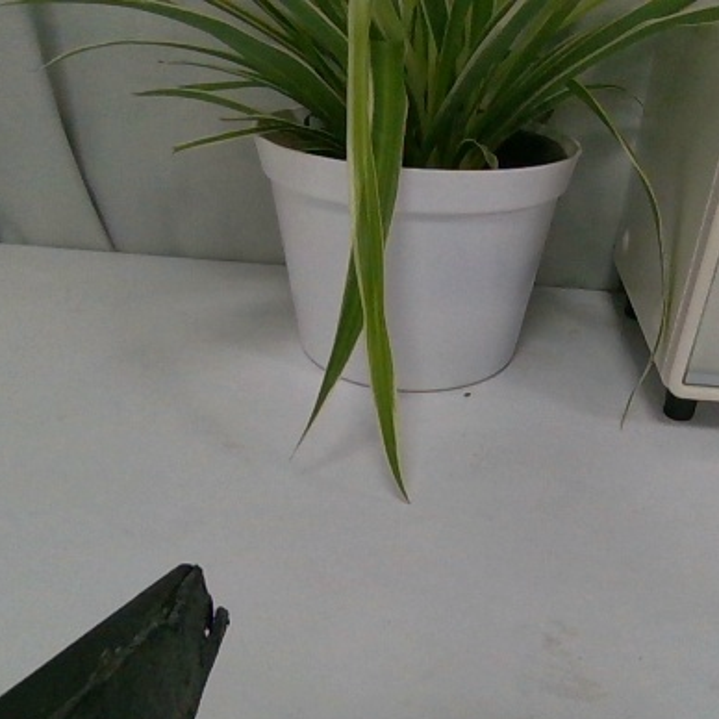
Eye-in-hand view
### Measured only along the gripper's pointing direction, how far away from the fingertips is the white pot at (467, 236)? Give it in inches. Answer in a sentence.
Depth-wise, along the approach, the white pot at (467, 236) lies in front of the fingers by 11.5in.

